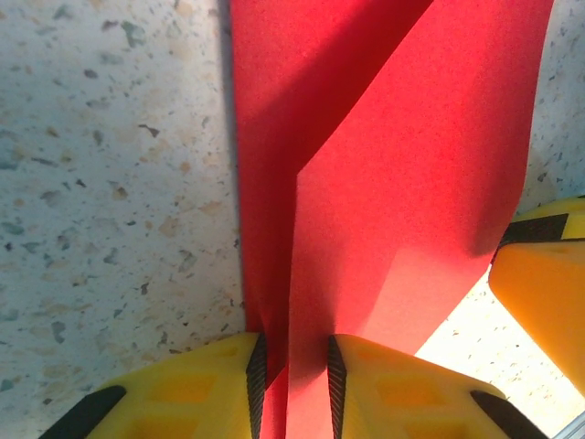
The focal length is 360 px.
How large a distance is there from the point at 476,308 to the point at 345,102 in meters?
0.104

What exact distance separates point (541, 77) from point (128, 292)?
0.412 ft

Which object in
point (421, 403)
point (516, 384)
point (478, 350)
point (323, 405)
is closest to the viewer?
point (421, 403)

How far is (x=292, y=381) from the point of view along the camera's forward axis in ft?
0.325

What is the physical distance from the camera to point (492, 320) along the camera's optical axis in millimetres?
147

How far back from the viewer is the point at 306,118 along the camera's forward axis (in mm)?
75

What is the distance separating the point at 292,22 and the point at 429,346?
119mm

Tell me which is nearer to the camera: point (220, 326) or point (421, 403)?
point (421, 403)

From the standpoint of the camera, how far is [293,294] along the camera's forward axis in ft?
0.291

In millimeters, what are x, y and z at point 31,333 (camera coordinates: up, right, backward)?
(-22, -49, -66)

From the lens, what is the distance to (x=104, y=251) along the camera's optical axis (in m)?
0.067

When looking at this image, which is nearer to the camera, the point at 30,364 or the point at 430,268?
the point at 30,364

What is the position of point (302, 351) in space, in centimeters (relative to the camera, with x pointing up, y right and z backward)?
(-3.6, 0.3, -9.7)

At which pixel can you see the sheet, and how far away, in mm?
(402, 183), 93 mm

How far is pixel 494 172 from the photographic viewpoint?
108 millimetres

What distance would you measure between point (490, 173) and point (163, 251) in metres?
0.095

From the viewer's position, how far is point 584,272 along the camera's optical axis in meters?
0.083

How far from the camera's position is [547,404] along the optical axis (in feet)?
0.727
